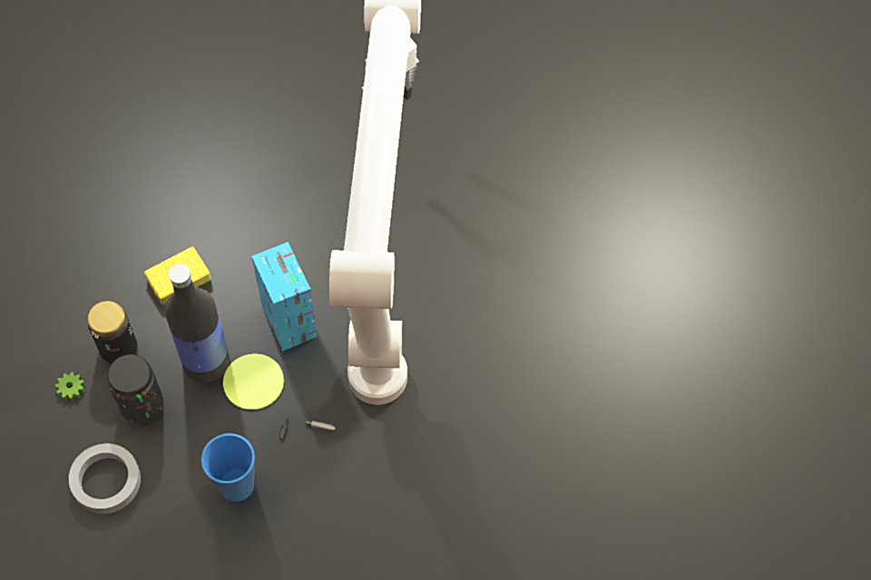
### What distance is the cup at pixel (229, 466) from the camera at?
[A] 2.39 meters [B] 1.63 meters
[A] 2.39 meters

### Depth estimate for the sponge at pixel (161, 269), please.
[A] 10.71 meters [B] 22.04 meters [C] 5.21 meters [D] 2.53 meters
[D] 2.53 meters

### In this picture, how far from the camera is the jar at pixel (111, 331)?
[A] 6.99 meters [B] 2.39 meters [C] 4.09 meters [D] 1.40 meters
[B] 2.39 meters

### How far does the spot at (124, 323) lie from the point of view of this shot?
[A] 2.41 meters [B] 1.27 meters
[A] 2.41 meters

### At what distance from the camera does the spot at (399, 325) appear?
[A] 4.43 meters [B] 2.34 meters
[B] 2.34 meters

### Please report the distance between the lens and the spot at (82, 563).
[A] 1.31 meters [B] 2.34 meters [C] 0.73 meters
[B] 2.34 meters

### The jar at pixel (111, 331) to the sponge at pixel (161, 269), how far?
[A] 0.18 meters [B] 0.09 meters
[A] 0.18 meters

